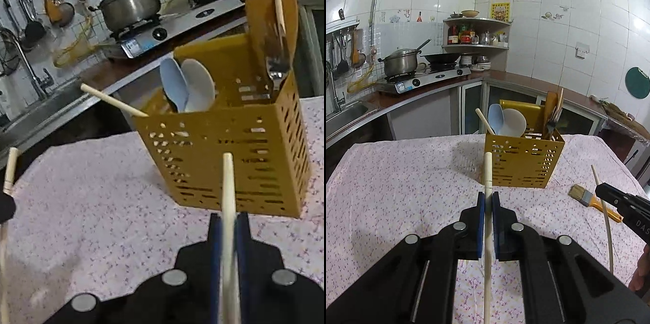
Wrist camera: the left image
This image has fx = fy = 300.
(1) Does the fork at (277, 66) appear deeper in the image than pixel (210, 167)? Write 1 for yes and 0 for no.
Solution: 0
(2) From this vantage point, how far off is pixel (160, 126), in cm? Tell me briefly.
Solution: 28.3 cm or so.
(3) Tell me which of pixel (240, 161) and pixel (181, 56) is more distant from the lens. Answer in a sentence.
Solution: Pixel (181, 56) is deeper.
